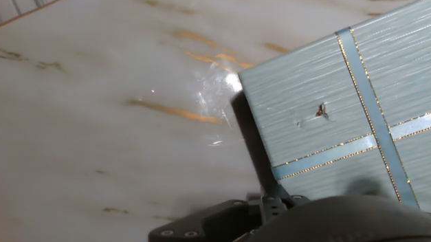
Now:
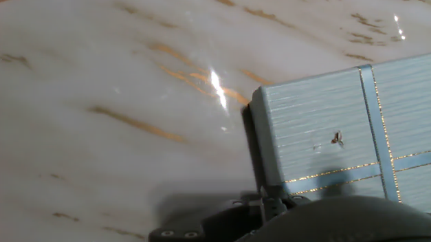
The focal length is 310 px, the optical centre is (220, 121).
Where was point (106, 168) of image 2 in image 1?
[149, 157]
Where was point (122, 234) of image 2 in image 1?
[172, 218]
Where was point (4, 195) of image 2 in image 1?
[56, 195]
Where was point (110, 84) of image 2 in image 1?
[141, 77]
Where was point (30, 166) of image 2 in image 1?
[77, 164]
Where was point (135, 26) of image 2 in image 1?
[157, 17]
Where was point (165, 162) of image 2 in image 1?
[203, 144]
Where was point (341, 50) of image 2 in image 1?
[362, 10]
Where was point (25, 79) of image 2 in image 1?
[62, 83]
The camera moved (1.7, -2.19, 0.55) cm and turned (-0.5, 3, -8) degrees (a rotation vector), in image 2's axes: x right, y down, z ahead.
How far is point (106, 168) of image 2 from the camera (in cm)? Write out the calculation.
In image 1: (149, 157)
Lens distortion: small
Corrected for the turn = (149, 157) rotated by (0.5, -3, 8) degrees = (128, 143)
Parallax in y = 143 - 168 = -25 px
Pixels from centre = 143 - 121 = 22 px
Depth = (focal length * move down - pixels from centre * move ahead) / parallax = (310 * (-2.19) - 22 * 0.55) / (-25) = (-678.9 - 12.1) / (-25) = -691 / (-25) = 27.6 cm
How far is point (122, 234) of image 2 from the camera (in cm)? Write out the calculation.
In image 1: (172, 218)
Lens distortion: small
Corrected for the turn = (172, 218) rotated by (0.5, -3, 8) degrees = (142, 207)
Parallax in y = 207 - 234 = -27 px
Pixels from centre = 207 - 121 = 86 px
Depth = (focal length * move down - pixels from centre * move ahead) / parallax = (310 * (-2.19) - 86 * 0.55) / (-27) = (-678.9 - 47.3) / (-27) = -726.2 / (-27) = 26.9 cm
